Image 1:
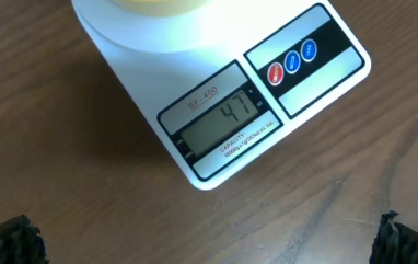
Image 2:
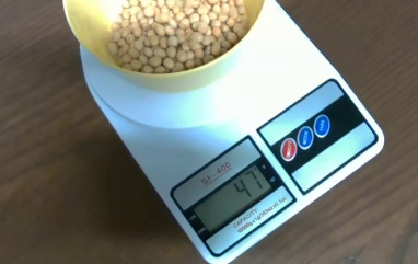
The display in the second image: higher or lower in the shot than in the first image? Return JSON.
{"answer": "lower"}
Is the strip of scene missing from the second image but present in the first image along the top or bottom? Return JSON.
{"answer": "bottom"}
